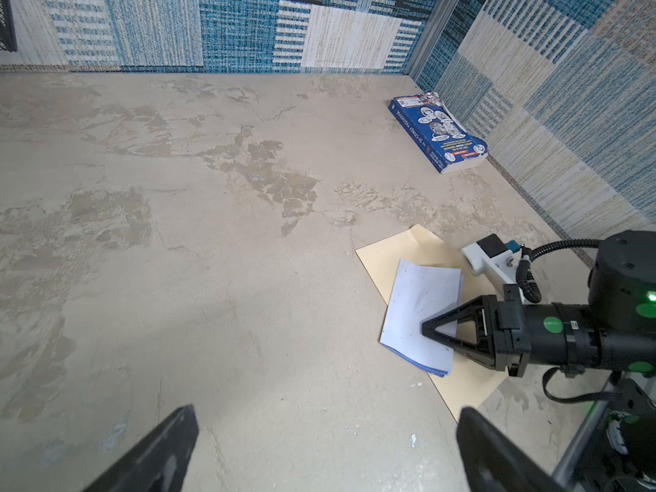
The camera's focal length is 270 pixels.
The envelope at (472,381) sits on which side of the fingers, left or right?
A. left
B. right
B. right

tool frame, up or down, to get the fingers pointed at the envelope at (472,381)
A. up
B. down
B. down

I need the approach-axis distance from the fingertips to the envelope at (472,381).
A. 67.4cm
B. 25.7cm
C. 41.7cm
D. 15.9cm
D. 15.9cm

